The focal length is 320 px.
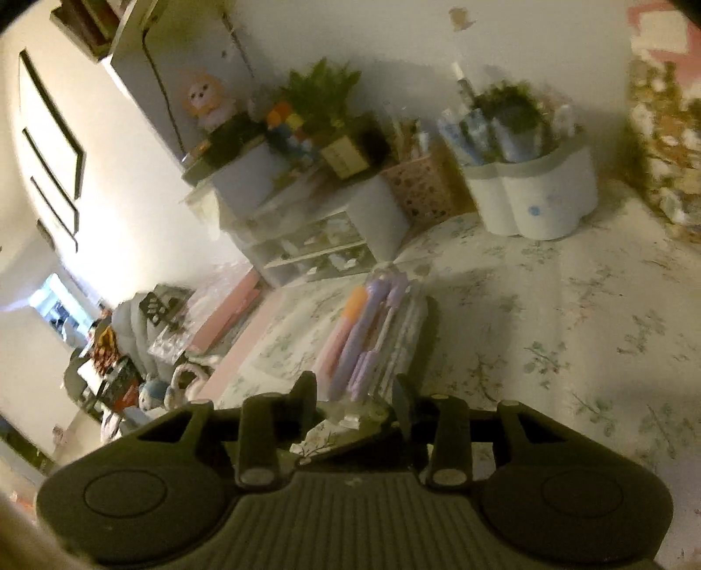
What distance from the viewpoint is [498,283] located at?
0.290m

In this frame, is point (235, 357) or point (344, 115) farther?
point (235, 357)

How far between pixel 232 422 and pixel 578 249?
314 mm

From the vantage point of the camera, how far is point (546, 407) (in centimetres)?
17.9

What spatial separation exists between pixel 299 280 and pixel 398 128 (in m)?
0.279

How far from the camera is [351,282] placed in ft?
1.412

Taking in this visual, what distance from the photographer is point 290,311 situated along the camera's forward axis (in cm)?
46.5

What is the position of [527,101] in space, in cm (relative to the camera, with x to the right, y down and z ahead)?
(16.1, -18.8, 22.6)

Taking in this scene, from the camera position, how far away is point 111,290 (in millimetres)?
2057

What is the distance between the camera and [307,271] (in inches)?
19.06

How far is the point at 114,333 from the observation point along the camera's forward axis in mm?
2252

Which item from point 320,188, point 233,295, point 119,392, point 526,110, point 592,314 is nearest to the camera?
point 592,314

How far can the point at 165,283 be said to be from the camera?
1203 millimetres

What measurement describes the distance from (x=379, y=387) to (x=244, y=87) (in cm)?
48.4

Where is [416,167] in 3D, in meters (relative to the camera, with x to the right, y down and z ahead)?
(0.080, -0.175, 0.384)

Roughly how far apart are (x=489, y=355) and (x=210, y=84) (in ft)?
1.702

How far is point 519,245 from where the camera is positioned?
308 millimetres

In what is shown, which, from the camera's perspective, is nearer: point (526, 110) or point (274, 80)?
point (526, 110)

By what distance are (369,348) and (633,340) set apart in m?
0.206

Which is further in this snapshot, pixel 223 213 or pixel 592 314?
pixel 223 213

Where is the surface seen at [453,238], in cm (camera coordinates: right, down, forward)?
(12.1, -8.1, 37.6)

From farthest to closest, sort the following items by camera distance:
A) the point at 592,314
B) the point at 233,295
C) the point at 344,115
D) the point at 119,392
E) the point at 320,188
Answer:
the point at 119,392, the point at 233,295, the point at 320,188, the point at 344,115, the point at 592,314

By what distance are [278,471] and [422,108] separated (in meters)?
0.446
